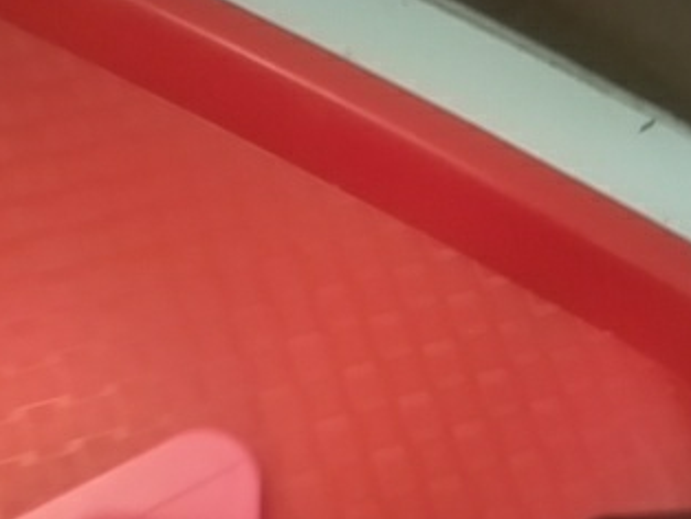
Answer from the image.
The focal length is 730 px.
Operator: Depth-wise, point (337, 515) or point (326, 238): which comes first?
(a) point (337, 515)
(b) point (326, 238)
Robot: a
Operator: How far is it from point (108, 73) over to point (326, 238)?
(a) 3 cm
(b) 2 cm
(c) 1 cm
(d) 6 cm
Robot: d
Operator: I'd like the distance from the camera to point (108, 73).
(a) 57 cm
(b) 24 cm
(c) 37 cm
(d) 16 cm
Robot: d
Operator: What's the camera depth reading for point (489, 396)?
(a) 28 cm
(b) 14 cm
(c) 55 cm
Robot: b
